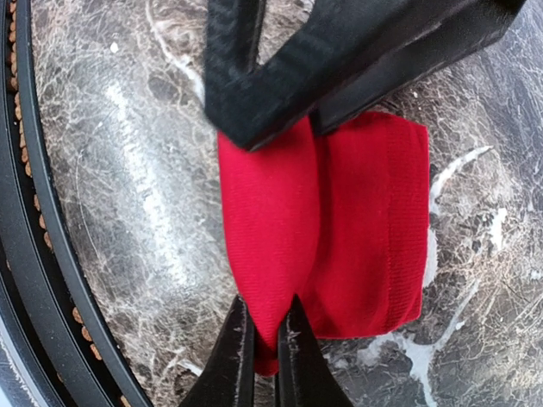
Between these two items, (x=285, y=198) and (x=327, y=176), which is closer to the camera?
(x=285, y=198)

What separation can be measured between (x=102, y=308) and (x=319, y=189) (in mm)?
92

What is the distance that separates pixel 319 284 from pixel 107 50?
0.123m

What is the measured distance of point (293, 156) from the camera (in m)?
0.078

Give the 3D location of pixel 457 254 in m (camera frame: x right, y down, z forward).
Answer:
(0.078, 0.021, 0.106)

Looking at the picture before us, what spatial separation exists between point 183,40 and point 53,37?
2.67 inches

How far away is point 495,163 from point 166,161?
14.1 cm

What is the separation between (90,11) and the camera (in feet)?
0.319

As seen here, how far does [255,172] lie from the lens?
0.248 ft

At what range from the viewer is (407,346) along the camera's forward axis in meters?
0.104

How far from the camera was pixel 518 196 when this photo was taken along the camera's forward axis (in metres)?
0.110

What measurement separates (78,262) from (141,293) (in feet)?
0.094

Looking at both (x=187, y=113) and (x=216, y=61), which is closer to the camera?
(x=216, y=61)

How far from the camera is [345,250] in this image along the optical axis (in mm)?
95

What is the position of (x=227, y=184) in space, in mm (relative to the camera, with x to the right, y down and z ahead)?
(-12, -5, 79)

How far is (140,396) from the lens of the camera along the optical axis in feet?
0.314

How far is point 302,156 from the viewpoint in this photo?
0.262 feet

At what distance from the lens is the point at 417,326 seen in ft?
0.342

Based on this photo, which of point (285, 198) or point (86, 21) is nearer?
point (285, 198)

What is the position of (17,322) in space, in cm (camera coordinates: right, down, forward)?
(-11.5, 5.4, 9.2)

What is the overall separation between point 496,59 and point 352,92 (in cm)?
10.6
